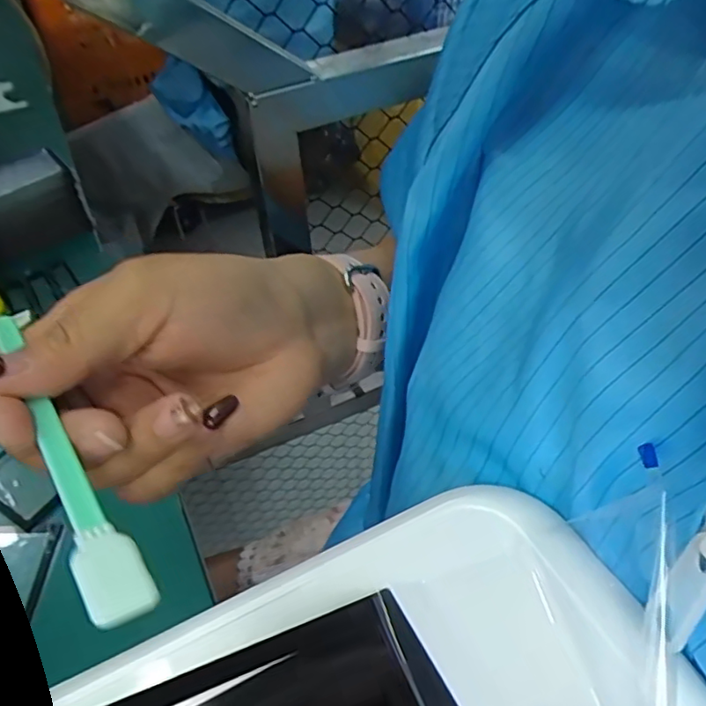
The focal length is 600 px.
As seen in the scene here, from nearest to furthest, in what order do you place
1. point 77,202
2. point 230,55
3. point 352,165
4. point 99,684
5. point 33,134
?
point 99,684, point 230,55, point 352,165, point 77,202, point 33,134

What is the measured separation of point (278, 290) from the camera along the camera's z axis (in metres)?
0.214

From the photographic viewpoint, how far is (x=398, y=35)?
0.340 metres

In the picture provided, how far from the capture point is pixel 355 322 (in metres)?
0.255

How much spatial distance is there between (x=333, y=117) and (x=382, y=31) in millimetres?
57

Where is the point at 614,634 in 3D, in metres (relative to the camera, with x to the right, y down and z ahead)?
(0.057, 0.062, 0.132)

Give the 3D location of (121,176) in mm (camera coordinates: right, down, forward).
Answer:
(-419, -318, 1076)

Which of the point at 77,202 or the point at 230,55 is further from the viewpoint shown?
the point at 77,202

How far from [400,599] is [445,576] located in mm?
12

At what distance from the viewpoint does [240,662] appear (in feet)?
0.395

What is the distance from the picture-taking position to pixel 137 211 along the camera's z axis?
50.97 inches

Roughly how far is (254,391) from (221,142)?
935mm

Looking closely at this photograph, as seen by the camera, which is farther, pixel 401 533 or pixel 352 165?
pixel 352 165

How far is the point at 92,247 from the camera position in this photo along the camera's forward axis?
20.29 inches

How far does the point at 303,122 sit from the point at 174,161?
2.793 feet

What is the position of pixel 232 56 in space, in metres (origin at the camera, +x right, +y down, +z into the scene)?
(-0.057, -0.140, 0.284)

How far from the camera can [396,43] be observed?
34.1 centimetres

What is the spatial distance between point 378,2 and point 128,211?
108.0 centimetres

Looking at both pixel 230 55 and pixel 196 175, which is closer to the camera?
pixel 230 55

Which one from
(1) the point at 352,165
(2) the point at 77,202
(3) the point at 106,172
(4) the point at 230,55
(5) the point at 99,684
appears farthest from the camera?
(3) the point at 106,172

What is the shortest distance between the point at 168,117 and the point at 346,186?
750 mm

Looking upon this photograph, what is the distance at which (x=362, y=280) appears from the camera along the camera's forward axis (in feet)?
0.846

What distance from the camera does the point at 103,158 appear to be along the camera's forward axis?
3.402 ft
